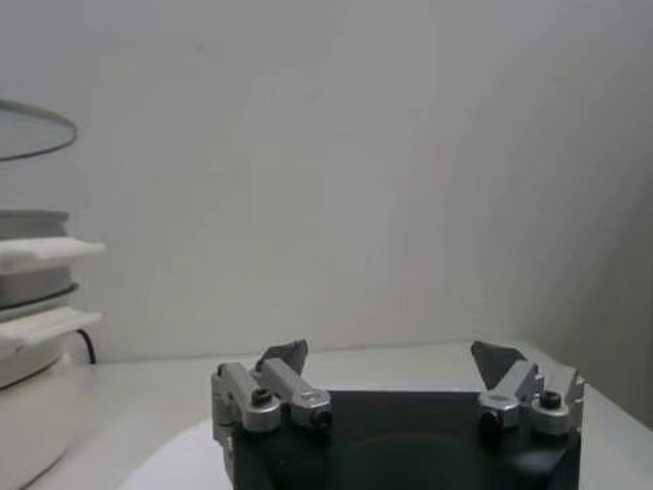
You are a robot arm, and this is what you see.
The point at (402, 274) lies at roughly 0.68 metres from the camera.
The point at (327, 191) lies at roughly 0.67 metres from the camera.
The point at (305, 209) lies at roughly 0.67 metres from the camera.
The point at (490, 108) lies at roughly 0.65 metres from the camera.
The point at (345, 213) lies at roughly 0.67 metres from the camera.
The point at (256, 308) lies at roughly 0.69 metres from the camera.
